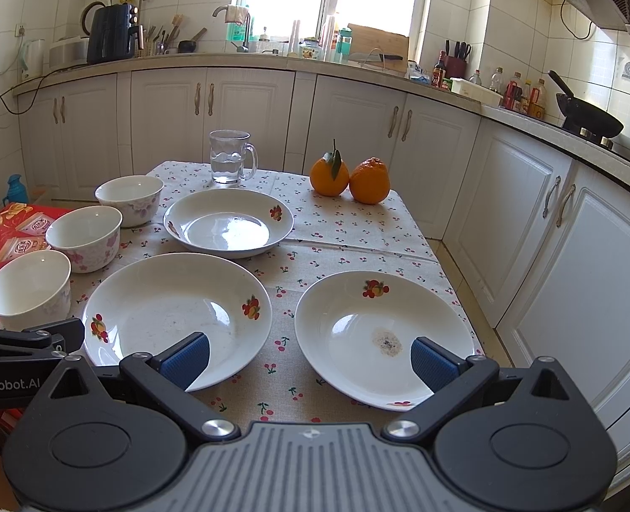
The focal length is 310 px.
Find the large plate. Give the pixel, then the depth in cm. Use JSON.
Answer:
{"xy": [175, 309], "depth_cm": 29.6}

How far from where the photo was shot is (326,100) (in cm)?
118.7

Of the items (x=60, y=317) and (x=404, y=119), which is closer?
(x=60, y=317)

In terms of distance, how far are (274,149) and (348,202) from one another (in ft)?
2.64

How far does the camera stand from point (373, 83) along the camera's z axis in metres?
1.12

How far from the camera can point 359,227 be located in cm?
53.1

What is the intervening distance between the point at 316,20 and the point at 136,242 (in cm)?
170.2

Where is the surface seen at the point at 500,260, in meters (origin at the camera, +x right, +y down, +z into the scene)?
(0.695, 0.013, 1.036)

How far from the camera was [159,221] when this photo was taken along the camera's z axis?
44.2cm

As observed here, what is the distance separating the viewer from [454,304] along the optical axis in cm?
39.0

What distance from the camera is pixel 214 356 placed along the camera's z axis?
0.26 m

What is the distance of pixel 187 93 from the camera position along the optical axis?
1144 millimetres

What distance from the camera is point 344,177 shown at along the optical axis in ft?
1.96

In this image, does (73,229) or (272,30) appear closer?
(73,229)

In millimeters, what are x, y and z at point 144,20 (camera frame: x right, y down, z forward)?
(-986, -1391, 1241)

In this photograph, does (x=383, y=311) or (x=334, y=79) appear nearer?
(x=383, y=311)

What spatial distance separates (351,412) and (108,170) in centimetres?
161.6

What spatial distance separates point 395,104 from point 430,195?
0.47 meters
